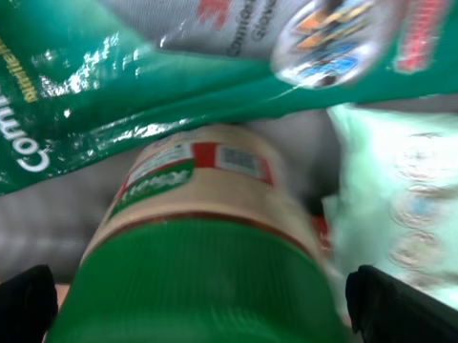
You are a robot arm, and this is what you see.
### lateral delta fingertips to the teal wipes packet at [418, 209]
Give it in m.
right by 0.068 meters

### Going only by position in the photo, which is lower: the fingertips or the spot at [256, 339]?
the spot at [256, 339]

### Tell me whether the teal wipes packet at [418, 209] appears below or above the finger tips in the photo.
above

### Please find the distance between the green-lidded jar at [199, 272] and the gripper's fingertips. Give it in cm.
approximately 4.7 centimeters

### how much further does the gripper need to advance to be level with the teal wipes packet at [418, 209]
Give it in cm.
approximately 1.2 centimeters

